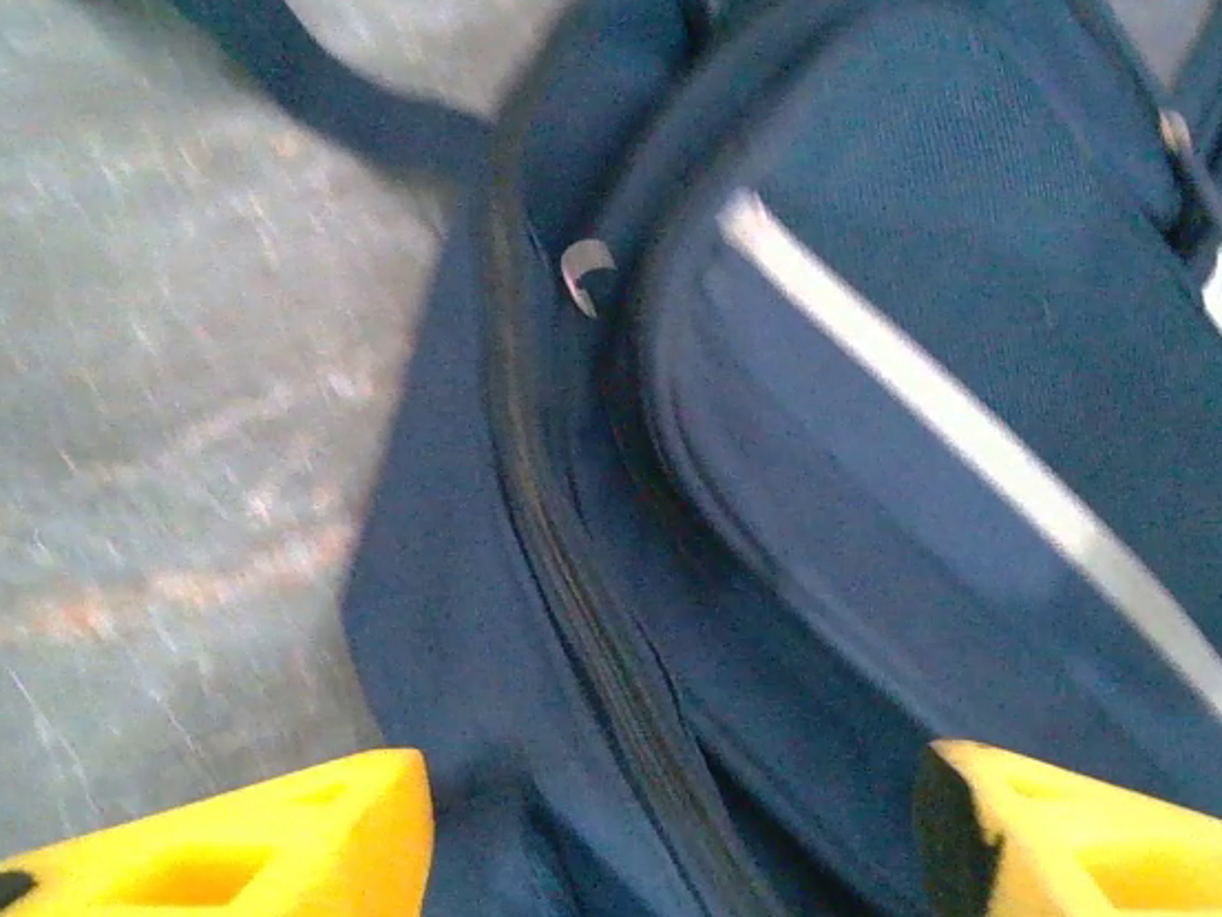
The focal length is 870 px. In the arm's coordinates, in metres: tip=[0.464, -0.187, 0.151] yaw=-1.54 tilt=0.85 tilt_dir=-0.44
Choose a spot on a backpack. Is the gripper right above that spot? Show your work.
Backpack: at (893, 376)
Spot straight below the gripper: (507, 767)
Gap right in the image: about 0.079 m
Gap up in the image: about 0.080 m
Image right, in the arm's axes = (cos(yaw), sin(yaw)) = (cos(-1.54), sin(-1.54)) = (0.031, -1.000)
Image up, in the arm's axes = (-sin(yaw), cos(yaw)) = (1.000, 0.031)
Move = gap right * image right + gap up * image up = 0.079 * (0.031, -1.000) + 0.080 * (1.000, 0.031) = (0.082, -0.077) m
Goal = tip + move = (0.464, -0.187) + (0.082, -0.077) = (0.546, -0.264) m
Distance to move = sqrt(0.082^2 + (-0.077)^2) = 0.112 m
Lined up (within 0.02 m)? 0.112 >= 0.02, so no
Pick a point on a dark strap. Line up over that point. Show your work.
Dark strap: at (396, 129)
Spot straight below the gripper: (507, 767)
Gap right in the image: about -0.020 m
Gap up in the image: about 0.170 m
Image right, in the arm's axes = (cos(yaw), sin(yaw)) = (cos(-1.54), sin(-1.54)) = (0.031, -1.000)
Image up, in the arm's axes = (-sin(yaw), cos(yaw)) = (1.000, 0.031)
Move = gap right * image right + gap up * image up = -0.020 * (0.031, -1.000) + 0.170 * (1.000, 0.031) = (0.169, 0.025) m
Goal = tip + move = (0.464, -0.187) + (0.169, 0.025) = (0.633, -0.162) m
Distance to move = sqrt(0.169^2 + 0.025^2) = 0.171 m
Lined up before the move (within 0.02 m)? 0.171 >= 0.02, so no
